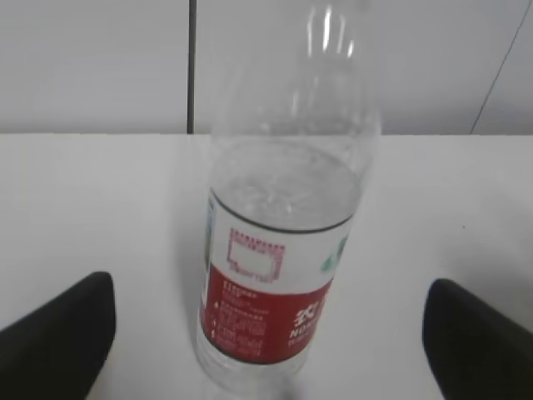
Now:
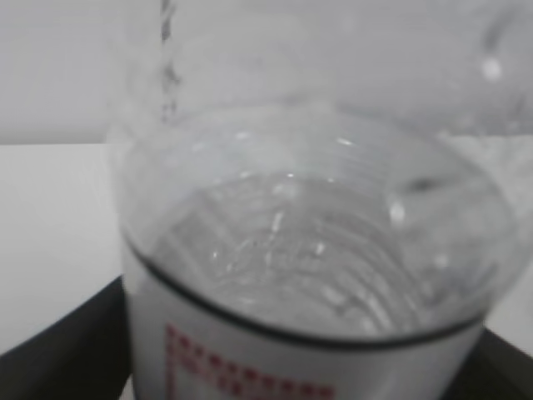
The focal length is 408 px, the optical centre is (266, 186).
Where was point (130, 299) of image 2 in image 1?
on the gripper
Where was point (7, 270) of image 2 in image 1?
[95, 226]
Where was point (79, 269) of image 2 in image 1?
[141, 227]
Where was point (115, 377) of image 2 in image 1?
on the gripper
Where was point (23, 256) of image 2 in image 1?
[103, 218]
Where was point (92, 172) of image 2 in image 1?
[139, 160]
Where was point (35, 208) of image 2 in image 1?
[104, 186]
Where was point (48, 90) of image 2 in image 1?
[103, 96]
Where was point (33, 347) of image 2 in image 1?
on the gripper
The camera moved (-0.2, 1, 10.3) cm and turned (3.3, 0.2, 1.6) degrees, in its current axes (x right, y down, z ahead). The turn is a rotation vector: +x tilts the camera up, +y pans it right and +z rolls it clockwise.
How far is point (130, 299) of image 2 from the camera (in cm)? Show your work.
Same point in image 1: it moves with the camera, so can't triangulate
Estimated depth ~ 10.3 cm
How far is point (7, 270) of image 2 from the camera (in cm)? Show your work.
Same point in image 1: (95, 226)
Lens distortion: small
Corrected for the turn = (95, 226) rotated by (-3.3, -0.2, -1.6) degrees = (94, 255)
Shift in x = 94 - 7 = 87 px
Pixels from centre = 94 - 266 = -172 px
Depth = (focal length * move right - pixels from centre * move ahead) / shift = (408 * (-0.2) - (-172) * 10.3) / 87 = (-81.6 - (-1771.6)) / 87 = 1690 / 87 = 19.4 cm
